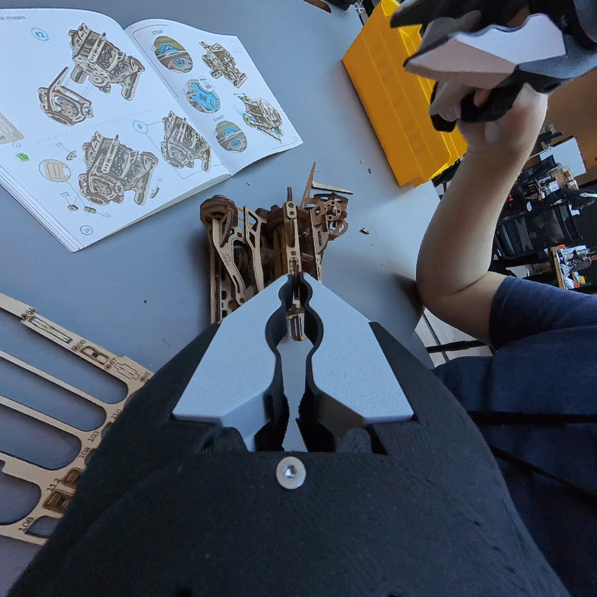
Query: What's the depth of point x=546, y=53 in this frame? Tell me briefly.
Result: Point x=546, y=53 lies at roughly 0.153 metres from the camera.
Query: How far is point x=115, y=290 from me, looking through this camera? Answer in a sentence.
Result: The distance from the camera to point x=115, y=290 comes out to 0.172 metres.
Query: Please tell me whether point x=388, y=290 or point x=20, y=326 is farther from the camera. Answer in a sentence.
Result: Of the pair point x=388, y=290 and point x=20, y=326, the one farther out is point x=388, y=290.
Query: Could you estimate how far point x=532, y=105 is from the camera? Tell me briefly.
Result: Measured from the camera, point x=532, y=105 is 0.208 metres away.
Query: please estimate depth for point x=514, y=76
Tell me briefly.
Result: Point x=514, y=76 lies at roughly 0.155 metres from the camera.
Query: Compute the norm of the vector from point x=115, y=290 to point x=532, y=105. Tell me briefly.
Result: As the crow flies, point x=115, y=290 to point x=532, y=105 is 0.357 metres.
